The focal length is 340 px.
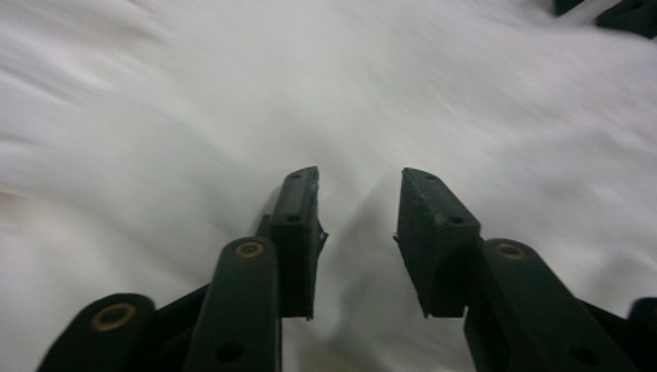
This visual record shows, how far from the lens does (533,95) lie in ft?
0.61

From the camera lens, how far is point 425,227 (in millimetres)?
83

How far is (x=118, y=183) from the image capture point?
14.5cm

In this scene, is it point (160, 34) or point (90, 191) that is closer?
point (90, 191)

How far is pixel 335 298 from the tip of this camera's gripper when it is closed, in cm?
4.8

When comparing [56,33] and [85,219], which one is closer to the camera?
[85,219]

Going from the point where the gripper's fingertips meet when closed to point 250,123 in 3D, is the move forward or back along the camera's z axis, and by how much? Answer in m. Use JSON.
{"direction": "forward", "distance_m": 0.052}

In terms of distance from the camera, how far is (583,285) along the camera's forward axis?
143mm

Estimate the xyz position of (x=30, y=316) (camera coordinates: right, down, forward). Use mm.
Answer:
(-106, 46, 119)

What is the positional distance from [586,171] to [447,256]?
5.49 inches

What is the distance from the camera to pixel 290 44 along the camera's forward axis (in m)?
0.19

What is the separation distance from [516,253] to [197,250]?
0.11m

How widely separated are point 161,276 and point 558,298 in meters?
0.13

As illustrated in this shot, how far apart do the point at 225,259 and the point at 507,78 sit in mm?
187

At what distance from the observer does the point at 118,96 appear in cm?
16.4

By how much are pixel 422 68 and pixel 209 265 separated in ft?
0.49

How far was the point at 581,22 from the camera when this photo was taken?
0.705ft

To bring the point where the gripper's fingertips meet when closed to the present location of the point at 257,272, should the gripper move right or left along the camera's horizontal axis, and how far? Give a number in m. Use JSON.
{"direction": "left", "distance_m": 0.024}

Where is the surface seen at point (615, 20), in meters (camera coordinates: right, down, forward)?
(0.184, -0.106, 0.214)

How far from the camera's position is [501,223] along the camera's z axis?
0.15 m

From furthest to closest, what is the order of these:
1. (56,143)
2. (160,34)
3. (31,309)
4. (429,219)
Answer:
(160,34), (56,143), (31,309), (429,219)

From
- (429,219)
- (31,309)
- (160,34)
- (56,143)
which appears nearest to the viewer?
(429,219)

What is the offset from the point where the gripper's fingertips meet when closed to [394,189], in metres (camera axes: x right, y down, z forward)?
(0.020, 0.000, 0.043)

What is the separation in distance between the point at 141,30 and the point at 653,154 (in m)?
0.28

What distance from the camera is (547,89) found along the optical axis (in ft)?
0.62

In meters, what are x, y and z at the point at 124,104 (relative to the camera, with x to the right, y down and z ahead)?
(-0.099, -0.040, 0.162)
